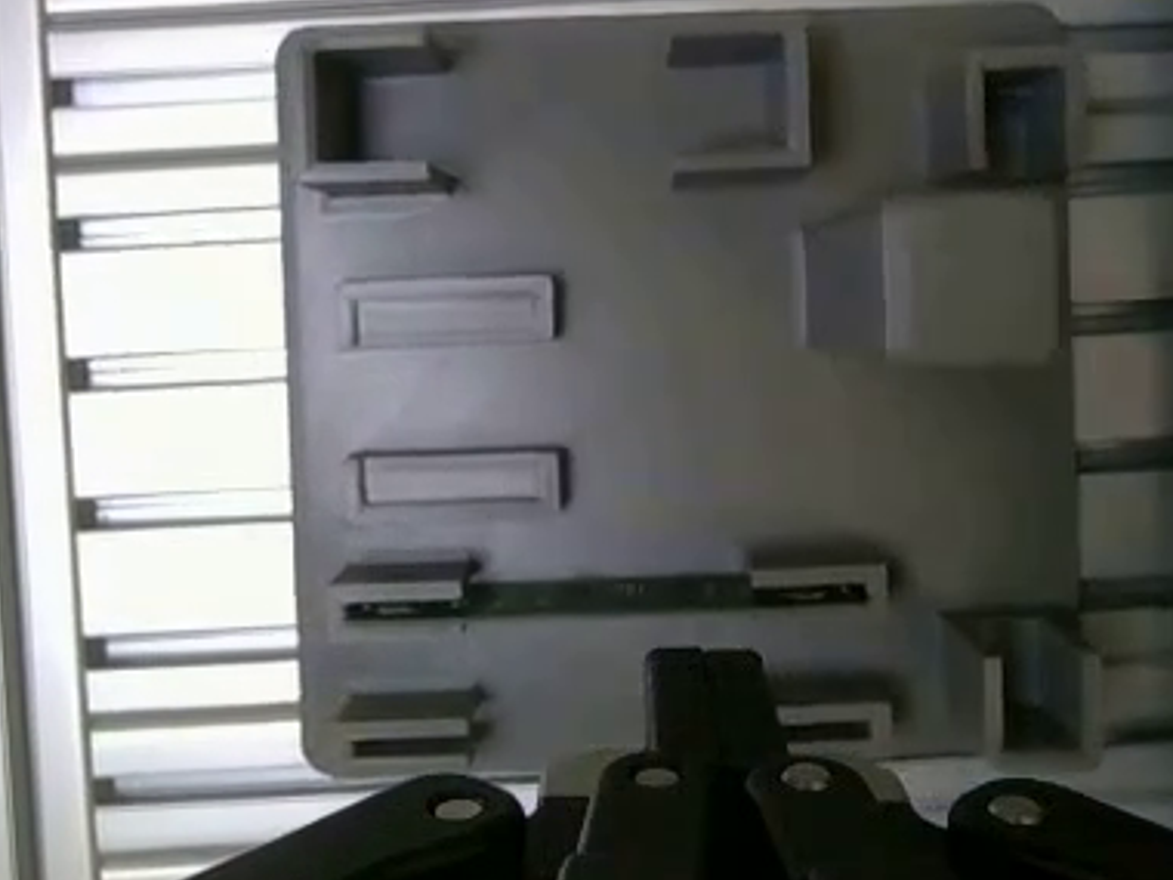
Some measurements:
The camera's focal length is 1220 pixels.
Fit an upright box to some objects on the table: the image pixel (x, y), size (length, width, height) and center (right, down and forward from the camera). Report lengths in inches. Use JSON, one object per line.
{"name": "gray plastic tray", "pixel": [612, 344], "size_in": [8.4, 7.9, 5.7], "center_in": [1.0, -0.3, 10.6]}

